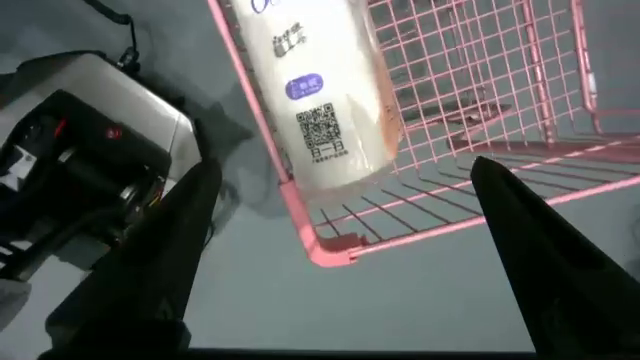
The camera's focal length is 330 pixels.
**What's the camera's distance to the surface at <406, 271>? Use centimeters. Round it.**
100cm.

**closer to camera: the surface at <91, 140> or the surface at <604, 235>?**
The surface at <91, 140>.

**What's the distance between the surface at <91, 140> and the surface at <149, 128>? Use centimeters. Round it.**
13cm.

